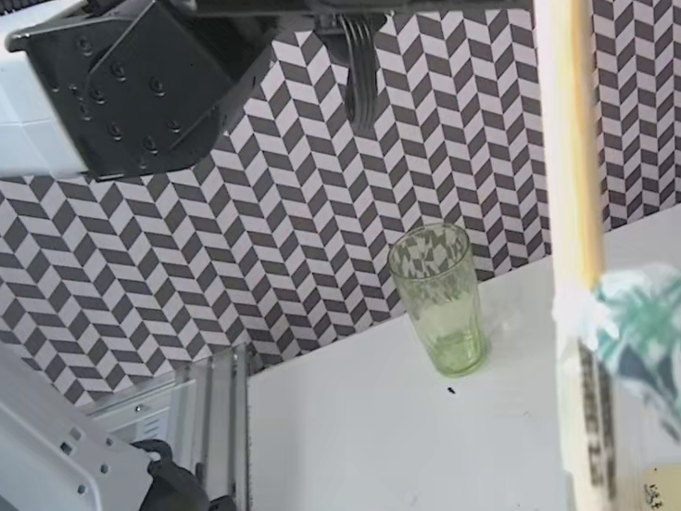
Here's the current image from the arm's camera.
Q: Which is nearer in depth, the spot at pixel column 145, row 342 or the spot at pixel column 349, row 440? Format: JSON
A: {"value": "spot at pixel column 349, row 440"}
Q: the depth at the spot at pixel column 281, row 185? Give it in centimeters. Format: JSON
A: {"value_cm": 69.4}
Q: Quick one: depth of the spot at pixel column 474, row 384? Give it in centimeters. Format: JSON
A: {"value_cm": 63.3}
